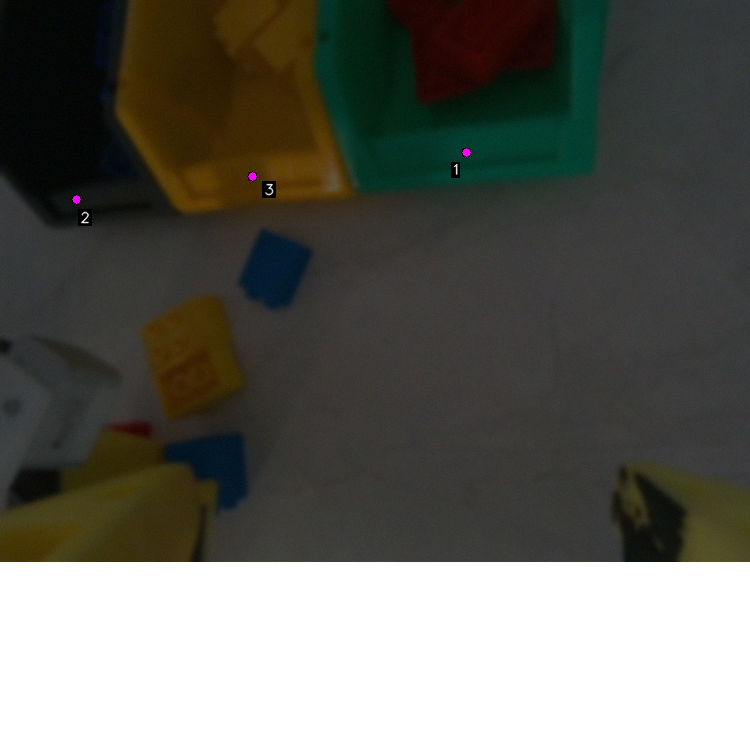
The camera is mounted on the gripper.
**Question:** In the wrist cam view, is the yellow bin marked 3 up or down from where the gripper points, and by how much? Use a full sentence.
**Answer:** In the gripper's frame, the yellow bin marked 3 sits relative to its pointing line, up or down, at 0.6 in up.

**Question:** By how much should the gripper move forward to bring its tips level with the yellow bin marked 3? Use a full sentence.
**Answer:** In the pointing direction, the distance still to close between the jaws and the yellow bin marked 3 is 8.3 in.

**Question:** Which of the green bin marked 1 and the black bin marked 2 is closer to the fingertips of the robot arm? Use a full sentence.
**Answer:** Of the green bin marked 1 and the black bin marked 2, the one closer to the gripper's fingertips is the green bin.

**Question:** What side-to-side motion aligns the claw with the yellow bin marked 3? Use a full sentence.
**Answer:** Compared with the fingertips, the yellow bin marked 3 sits off to the side by 3.3 in left.

